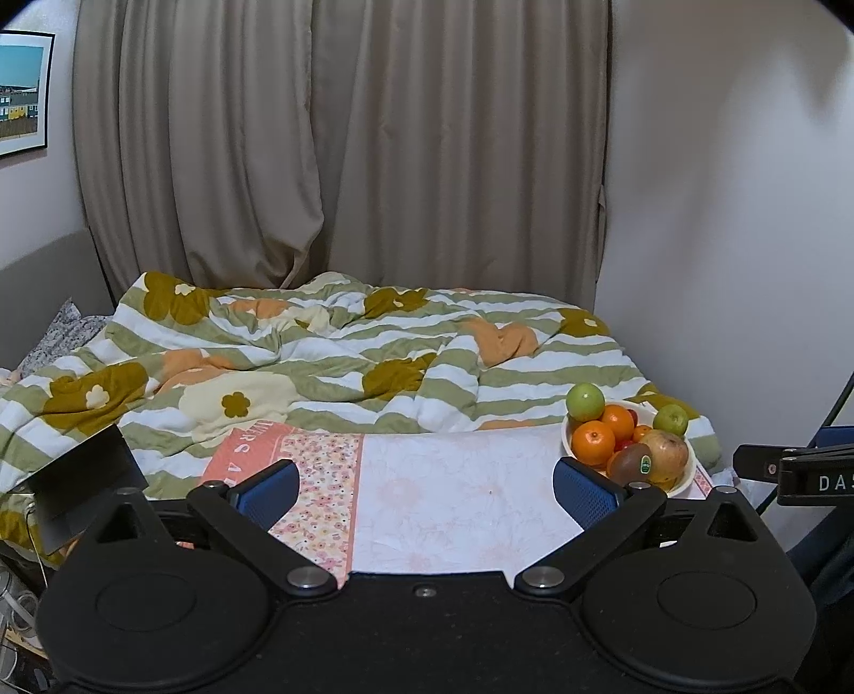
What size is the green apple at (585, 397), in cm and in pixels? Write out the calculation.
Actual size ≈ 5.1 cm
Edge pixels: (585, 383), (585, 422)
Apparent size = 422 − 383 = 39 px
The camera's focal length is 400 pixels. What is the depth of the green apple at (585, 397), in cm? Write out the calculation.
Depth = focal length × actual size ÷ apparent size = 400 × 5.1 ÷ 39 = 52.3 cm
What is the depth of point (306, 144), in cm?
116.8
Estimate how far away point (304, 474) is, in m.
0.461
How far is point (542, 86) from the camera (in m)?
1.196
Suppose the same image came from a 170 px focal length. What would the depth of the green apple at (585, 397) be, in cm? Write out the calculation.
Depth = focal length × actual size ÷ apparent size = 170 × 5.1 ÷ 39 = 22.2 cm
